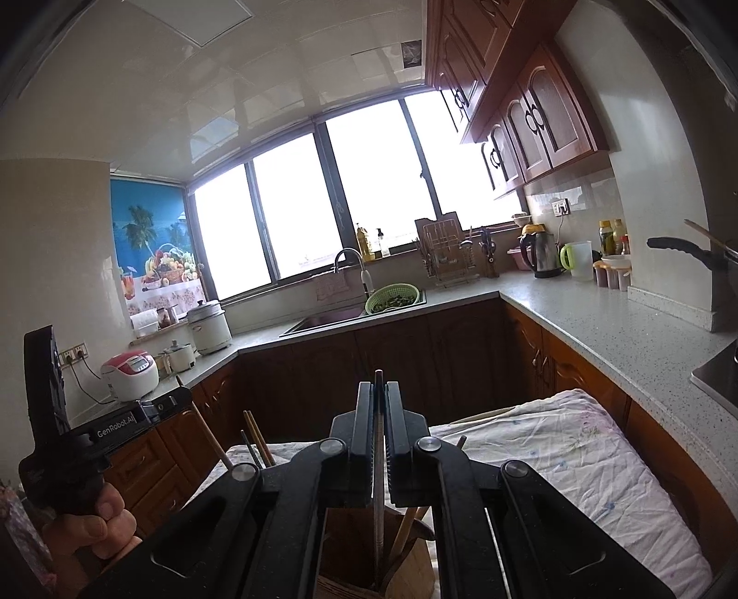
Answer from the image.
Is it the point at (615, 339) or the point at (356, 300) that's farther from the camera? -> The point at (356, 300) is deeper.
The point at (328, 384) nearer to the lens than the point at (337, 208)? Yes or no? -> yes
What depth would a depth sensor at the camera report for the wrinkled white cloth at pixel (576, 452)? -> About 0.31 m.
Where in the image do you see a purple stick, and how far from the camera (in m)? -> This image doesn't seem to have a purple stick in it.
